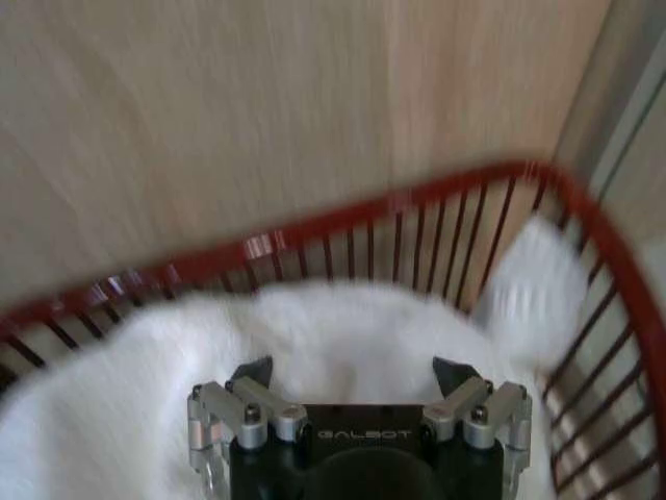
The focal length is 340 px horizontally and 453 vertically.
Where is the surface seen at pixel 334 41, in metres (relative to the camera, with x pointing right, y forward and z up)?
(-0.001, 0.189, 0.092)

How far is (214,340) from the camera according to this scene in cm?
19.1

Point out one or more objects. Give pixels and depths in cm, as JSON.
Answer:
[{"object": "towel", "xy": [312, 324], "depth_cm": 21.5}]

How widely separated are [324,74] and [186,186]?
101 mm

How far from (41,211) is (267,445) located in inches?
7.02

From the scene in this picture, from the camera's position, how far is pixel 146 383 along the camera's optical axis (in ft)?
0.616

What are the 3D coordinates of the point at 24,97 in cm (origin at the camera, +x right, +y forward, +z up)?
(-15.0, 16.1, 5.8)

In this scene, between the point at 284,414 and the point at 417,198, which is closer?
the point at 284,414

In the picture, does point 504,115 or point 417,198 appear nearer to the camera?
point 417,198

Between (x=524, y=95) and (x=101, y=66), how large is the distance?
0.275 metres

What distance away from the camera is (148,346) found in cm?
19.3

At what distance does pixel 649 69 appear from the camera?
0.789 feet

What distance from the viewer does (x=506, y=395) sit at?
5.68 inches

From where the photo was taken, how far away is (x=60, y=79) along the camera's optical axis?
161 millimetres

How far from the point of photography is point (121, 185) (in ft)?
0.654

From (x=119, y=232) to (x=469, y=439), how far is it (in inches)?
8.72

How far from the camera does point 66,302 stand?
0.209m

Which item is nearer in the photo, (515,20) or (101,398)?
(101,398)
